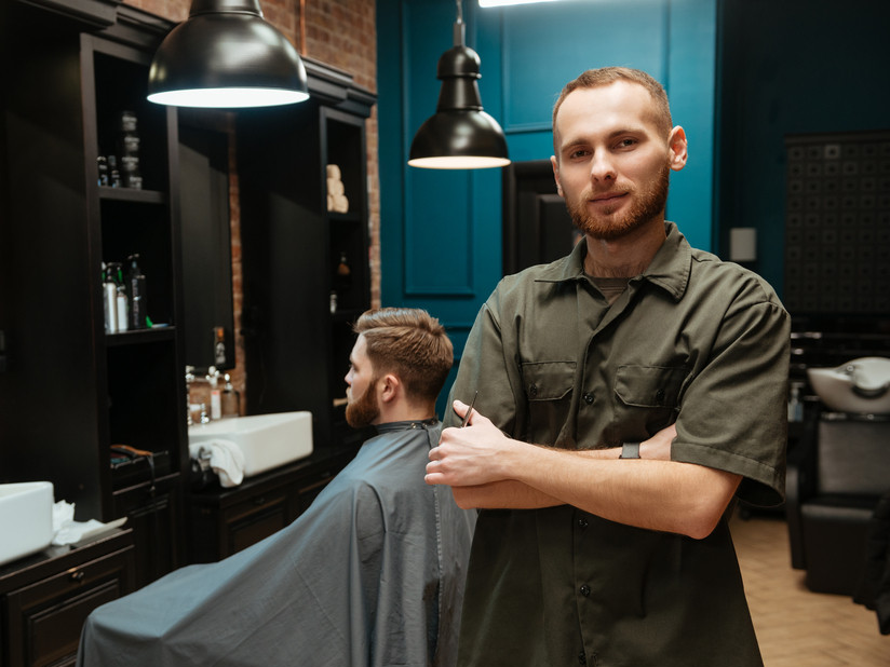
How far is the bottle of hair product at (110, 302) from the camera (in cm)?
320.9
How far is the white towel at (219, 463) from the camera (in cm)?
365.6
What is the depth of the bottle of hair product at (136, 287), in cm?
338.1
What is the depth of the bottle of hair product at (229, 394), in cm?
441.8
